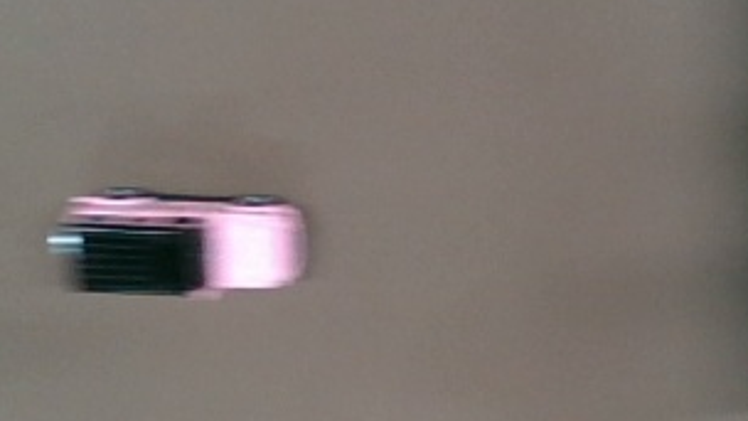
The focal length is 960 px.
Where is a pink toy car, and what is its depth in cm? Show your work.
Location: (126, 240)
Opposite edges: (50, 236), (303, 251)
Span in pixels = √((303 − 50)² + (251 − 236)²) = 253 px
Actual span ≈ 15.6 cm
Distance from the camera = focal length × actual span / span in pixels = 960 × 15.6 / 253 = 59.2 cm
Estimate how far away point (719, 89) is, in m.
0.557
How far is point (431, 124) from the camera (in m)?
0.563
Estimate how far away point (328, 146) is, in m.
0.568
